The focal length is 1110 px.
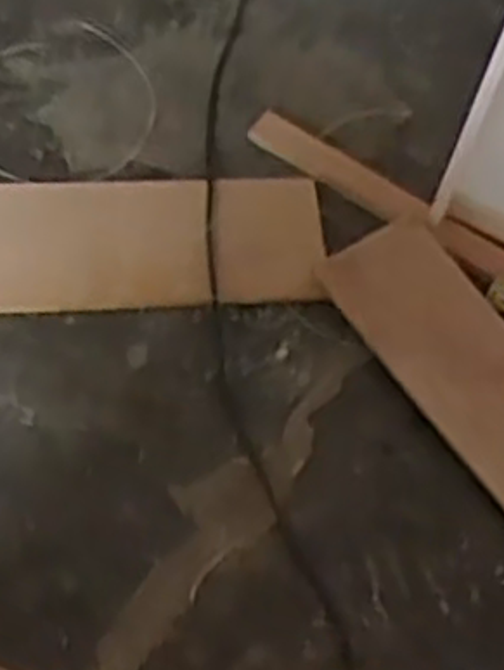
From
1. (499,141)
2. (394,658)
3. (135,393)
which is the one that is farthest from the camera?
(499,141)

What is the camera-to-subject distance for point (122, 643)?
1252 mm

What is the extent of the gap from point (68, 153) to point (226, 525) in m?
0.624

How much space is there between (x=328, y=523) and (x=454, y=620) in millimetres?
195

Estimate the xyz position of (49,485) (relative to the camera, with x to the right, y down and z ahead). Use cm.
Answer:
(-24.9, 18.4, 134.6)

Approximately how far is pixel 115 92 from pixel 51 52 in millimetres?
136

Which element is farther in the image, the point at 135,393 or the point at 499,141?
the point at 499,141

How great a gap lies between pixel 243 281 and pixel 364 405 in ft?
0.802

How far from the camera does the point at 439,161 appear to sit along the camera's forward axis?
1716mm

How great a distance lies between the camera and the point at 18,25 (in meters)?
1.783

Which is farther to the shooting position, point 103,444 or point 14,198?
point 14,198

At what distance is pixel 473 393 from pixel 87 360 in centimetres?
50.9

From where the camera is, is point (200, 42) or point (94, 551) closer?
point (94, 551)

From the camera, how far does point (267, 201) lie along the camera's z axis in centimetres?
161.8

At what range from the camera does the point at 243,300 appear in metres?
1.551

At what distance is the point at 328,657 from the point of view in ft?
4.196

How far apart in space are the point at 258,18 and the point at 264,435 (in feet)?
2.105

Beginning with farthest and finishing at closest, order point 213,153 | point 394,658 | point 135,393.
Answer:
point 213,153 → point 135,393 → point 394,658

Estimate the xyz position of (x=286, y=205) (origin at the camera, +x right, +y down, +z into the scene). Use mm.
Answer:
(47, -178, 1620)

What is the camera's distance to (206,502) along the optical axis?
53.77 inches

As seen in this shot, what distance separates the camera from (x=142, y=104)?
1734 millimetres

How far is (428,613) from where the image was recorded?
1334mm

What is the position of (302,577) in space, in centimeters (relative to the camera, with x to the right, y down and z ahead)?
(6.3, 29.7, 134.2)
